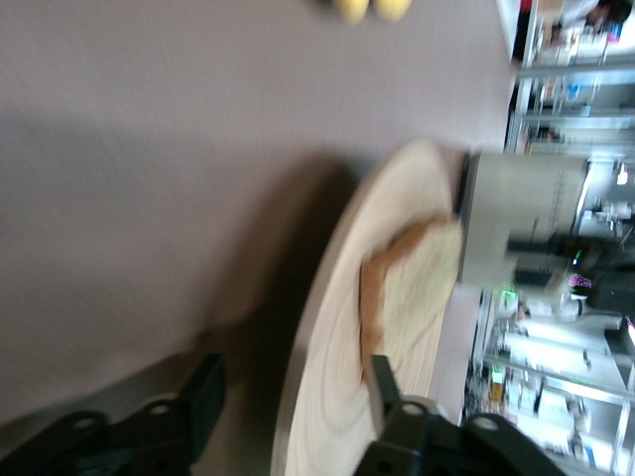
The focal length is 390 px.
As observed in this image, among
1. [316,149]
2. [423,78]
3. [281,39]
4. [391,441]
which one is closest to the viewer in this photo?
[391,441]

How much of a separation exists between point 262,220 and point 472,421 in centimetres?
12.2

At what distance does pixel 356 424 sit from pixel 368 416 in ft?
0.110

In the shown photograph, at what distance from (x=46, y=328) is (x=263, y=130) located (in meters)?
0.115

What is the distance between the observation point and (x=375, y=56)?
27.0 centimetres

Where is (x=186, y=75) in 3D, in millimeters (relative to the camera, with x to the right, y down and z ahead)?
(-48, -59, 135)

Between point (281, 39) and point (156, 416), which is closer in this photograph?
point (156, 416)

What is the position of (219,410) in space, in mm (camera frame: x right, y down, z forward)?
(-40, 66, 150)

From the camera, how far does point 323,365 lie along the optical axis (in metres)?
0.232

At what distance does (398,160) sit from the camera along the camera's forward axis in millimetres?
231

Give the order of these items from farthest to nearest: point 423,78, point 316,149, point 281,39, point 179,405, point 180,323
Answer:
1. point 423,78
2. point 316,149
3. point 281,39
4. point 180,323
5. point 179,405

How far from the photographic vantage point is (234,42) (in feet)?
0.500

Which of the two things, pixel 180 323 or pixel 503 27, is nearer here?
pixel 180 323

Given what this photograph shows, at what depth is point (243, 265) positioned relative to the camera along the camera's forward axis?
17.8cm

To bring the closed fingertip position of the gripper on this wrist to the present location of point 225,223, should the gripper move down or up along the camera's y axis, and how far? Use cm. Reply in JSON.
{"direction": "up", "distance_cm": 7.0}

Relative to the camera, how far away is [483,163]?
63.9 centimetres

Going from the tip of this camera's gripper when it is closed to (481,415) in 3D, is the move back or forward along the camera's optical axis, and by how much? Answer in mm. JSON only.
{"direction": "back", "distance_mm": 55}

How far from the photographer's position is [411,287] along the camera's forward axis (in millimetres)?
296

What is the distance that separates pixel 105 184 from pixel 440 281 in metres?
0.303

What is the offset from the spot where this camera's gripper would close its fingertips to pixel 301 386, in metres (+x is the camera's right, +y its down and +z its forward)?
(0.002, 0.001, 0.004)

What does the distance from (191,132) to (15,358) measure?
89 millimetres

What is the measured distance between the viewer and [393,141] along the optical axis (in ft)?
1.082

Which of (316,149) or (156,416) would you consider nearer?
(156,416)

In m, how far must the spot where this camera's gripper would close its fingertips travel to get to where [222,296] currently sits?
0.051

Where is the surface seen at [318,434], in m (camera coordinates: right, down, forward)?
(-0.001, 0.123, 0.245)

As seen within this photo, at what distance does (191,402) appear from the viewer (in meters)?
0.120

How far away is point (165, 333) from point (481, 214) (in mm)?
600
